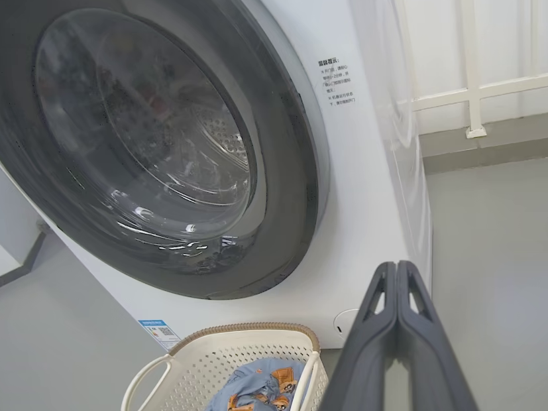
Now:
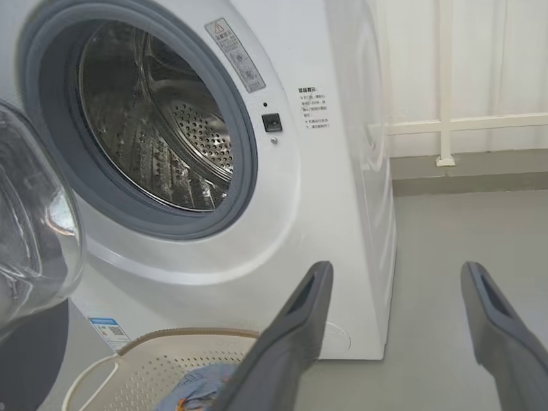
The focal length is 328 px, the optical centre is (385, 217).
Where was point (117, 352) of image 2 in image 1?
[168, 353]
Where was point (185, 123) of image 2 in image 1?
[208, 122]
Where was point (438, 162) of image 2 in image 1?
[468, 133]
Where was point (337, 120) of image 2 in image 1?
[363, 93]
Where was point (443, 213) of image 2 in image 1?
[479, 187]
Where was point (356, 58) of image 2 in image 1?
[376, 22]
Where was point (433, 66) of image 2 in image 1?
[455, 31]
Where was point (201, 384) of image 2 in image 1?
[250, 379]
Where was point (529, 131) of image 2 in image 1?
out of view
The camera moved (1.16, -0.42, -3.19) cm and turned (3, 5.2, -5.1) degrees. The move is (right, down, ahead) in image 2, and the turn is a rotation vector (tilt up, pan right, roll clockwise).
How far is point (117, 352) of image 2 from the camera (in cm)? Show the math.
Match in image 1: (168, 353)
Lens distortion: too large to triangulate
Depth ≈ 50.9 cm
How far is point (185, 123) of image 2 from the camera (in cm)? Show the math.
Match in image 1: (208, 122)
Lens distortion: small
Corrected for the turn = (208, 122) rotated by (-3, -5.2, 5.1) degrees = (180, 119)
Disparity in x = 180 − 185 = -5 px, too small to triangulate
Depth ≈ 70.6 cm
